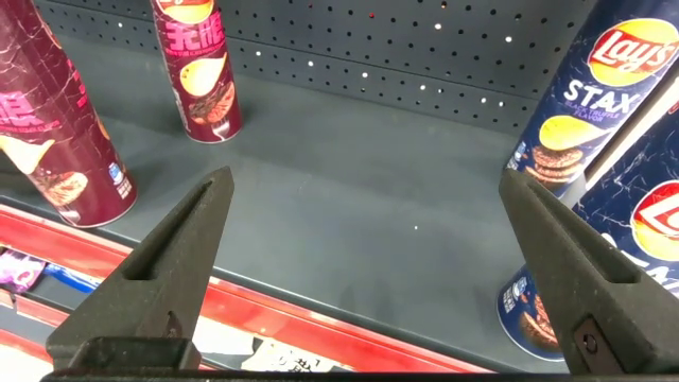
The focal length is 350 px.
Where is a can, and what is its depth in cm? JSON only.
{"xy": [189, 28], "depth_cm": 29.7}
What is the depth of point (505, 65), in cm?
38.2
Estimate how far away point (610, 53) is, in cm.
25.2
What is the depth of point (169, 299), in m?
0.078
